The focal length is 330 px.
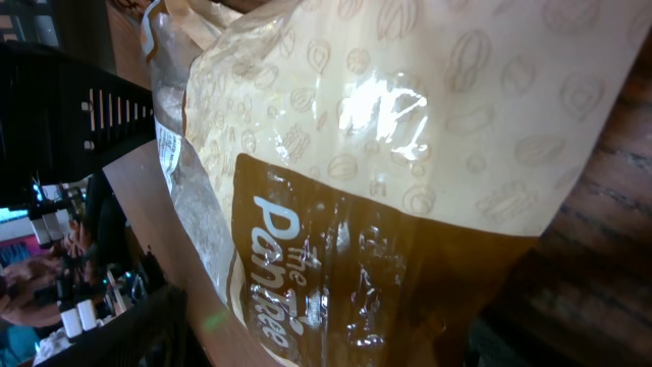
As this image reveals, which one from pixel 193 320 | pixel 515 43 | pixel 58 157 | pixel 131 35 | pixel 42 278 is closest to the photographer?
pixel 515 43

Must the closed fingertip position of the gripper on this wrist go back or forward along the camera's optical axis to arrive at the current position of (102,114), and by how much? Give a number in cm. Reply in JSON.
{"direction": "forward", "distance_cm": 9.0}

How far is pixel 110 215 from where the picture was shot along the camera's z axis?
158.0 centimetres

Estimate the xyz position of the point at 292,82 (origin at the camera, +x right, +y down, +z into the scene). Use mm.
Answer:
(-7, -25, 81)

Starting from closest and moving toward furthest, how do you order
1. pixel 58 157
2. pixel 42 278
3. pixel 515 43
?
pixel 515 43, pixel 58 157, pixel 42 278

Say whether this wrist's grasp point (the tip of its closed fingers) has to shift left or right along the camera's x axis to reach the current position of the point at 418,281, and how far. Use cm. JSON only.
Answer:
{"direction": "right", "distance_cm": 2.2}

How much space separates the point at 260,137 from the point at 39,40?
1.094ft

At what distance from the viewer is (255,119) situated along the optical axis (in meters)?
0.088

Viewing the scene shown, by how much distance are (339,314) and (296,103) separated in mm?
55

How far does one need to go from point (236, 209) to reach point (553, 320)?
8.7 cm

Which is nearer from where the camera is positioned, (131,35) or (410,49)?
(410,49)

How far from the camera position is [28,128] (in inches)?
5.79

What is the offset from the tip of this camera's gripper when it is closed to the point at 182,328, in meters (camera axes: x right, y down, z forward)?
(-0.041, 0.008, 0.001)

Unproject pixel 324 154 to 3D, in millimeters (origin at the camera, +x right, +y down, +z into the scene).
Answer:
(0, -7, 79)

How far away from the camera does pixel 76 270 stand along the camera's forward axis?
4.687 ft

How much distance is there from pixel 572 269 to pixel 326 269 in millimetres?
57

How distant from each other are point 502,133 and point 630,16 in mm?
26

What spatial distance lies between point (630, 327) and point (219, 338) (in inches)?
12.99

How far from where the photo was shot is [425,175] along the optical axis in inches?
2.79

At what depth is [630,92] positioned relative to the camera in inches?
2.39

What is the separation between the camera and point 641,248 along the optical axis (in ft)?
0.213

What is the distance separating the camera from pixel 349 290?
83 millimetres

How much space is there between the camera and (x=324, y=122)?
7.8cm

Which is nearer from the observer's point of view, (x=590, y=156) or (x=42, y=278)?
(x=590, y=156)

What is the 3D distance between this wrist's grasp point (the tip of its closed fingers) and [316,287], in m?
0.009

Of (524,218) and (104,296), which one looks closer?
(524,218)

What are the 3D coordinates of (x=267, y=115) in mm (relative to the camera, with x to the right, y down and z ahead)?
(-14, -17, 86)
